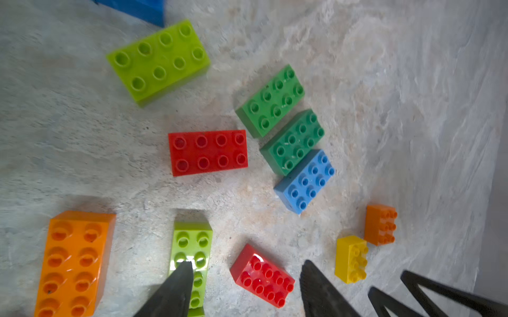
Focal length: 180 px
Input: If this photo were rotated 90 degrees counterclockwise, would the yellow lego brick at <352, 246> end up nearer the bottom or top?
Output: top
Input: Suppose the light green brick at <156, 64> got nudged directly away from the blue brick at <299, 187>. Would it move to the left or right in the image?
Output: left
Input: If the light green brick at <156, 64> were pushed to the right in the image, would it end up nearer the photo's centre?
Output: yes
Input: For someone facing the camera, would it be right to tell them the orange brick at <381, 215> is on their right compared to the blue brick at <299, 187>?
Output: no
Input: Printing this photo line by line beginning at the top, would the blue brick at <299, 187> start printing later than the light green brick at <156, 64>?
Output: yes
